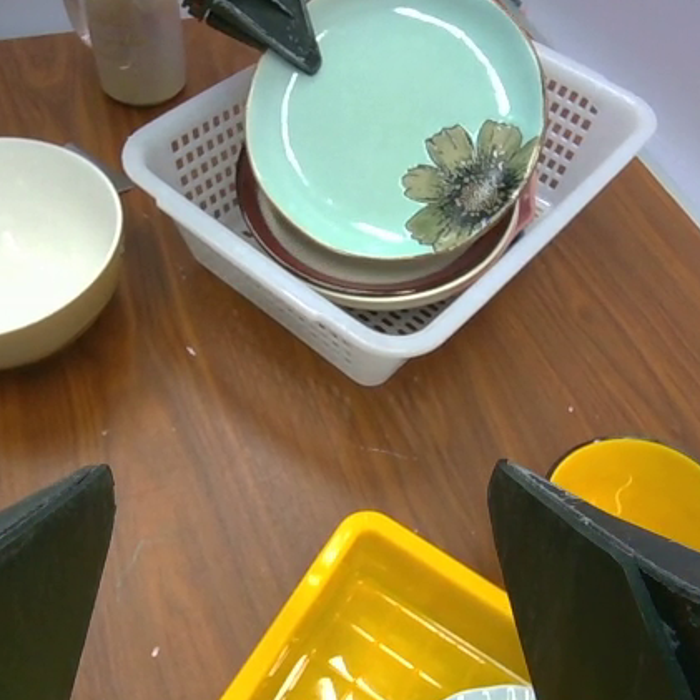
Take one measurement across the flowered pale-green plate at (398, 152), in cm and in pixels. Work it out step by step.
Physical size ≈ 19.4 cm
Edges: (246, 124), (544, 124)
Apparent size = 544 - 246 = 298 px
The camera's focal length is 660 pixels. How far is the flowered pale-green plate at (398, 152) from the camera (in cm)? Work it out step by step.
Distance = focal length · physical size / apparent size = 660 · 19.4 / 298 = 43.0 cm
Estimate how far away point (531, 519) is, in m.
0.122
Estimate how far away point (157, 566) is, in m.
0.399
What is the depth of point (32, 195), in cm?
47.5
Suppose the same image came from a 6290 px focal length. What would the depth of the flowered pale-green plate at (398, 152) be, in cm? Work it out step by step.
Distance = focal length · physical size / apparent size = 6290 · 19.4 / 298 = 409.5 cm
